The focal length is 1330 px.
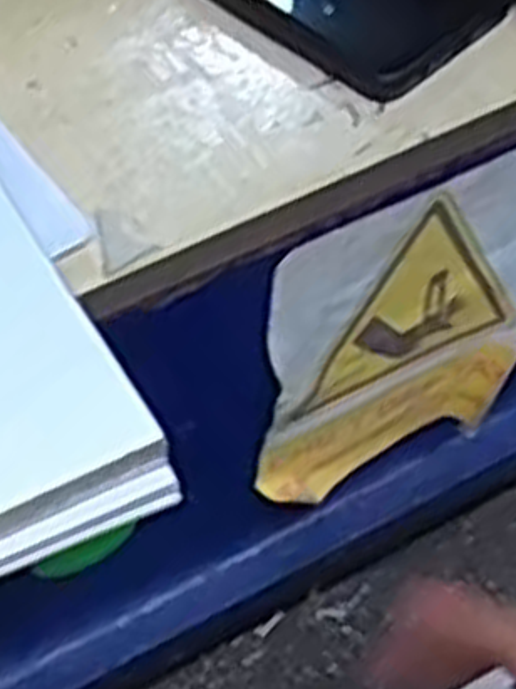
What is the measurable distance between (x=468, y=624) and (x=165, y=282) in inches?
7.78

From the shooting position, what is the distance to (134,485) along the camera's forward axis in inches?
13.58

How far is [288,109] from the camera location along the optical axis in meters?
0.45

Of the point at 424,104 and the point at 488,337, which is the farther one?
the point at 488,337

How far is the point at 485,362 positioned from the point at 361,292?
0.11 metres

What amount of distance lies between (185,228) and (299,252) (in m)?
0.04

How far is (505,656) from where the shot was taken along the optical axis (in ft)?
1.68

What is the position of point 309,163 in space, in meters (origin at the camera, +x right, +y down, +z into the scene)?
(0.017, -0.060, 0.436)

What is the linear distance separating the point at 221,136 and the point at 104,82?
0.05 m

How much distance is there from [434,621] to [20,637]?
0.529 ft

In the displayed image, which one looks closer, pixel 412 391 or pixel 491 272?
pixel 491 272

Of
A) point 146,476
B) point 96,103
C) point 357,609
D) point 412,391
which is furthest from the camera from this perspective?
point 357,609

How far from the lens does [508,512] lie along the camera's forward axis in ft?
2.37

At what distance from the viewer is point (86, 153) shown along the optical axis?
0.44m

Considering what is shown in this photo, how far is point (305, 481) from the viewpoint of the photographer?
0.54m

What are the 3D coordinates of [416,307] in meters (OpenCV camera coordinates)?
(0.058, -0.014, 0.490)

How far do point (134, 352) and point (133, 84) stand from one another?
4.96 inches

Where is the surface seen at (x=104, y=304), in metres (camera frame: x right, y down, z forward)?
(-0.047, -0.012, 0.401)

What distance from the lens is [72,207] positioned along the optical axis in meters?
0.42

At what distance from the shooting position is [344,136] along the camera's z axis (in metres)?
0.45

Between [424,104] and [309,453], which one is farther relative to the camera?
[309,453]

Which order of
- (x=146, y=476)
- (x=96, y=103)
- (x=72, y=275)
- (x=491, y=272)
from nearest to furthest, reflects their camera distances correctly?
(x=146, y=476)
(x=72, y=275)
(x=96, y=103)
(x=491, y=272)

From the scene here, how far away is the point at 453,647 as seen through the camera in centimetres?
51.8
